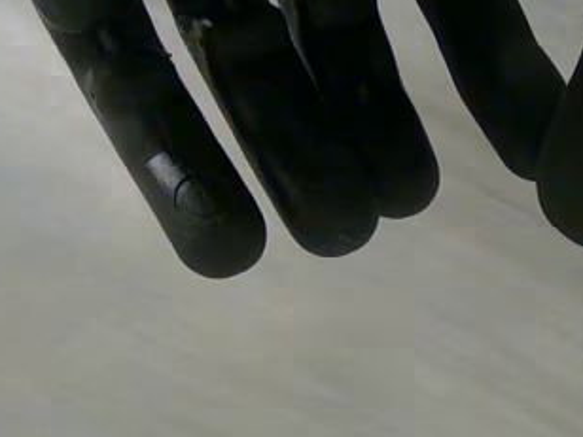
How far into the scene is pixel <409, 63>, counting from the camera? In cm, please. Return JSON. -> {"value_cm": 53.7}
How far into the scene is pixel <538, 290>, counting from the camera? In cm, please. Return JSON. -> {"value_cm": 44.4}
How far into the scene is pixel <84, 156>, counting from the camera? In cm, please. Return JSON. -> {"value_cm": 56.4}
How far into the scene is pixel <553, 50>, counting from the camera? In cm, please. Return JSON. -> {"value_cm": 51.4}
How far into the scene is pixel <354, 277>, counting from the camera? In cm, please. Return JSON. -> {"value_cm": 47.7}
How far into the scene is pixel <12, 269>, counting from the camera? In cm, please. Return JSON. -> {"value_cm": 53.7}
